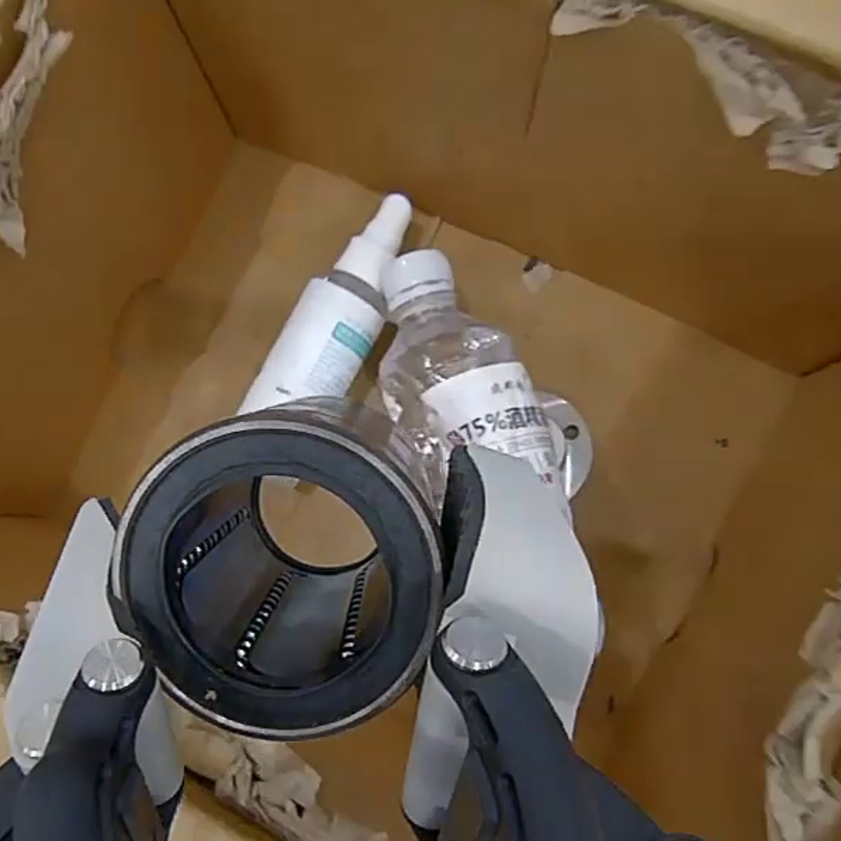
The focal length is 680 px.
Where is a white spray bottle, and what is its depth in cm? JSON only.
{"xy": [332, 328], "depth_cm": 28.6}
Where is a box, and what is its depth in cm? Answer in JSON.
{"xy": [390, 45], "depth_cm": 21.4}
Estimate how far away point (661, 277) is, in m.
0.27
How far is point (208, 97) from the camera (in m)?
0.29
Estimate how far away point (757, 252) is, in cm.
22.5
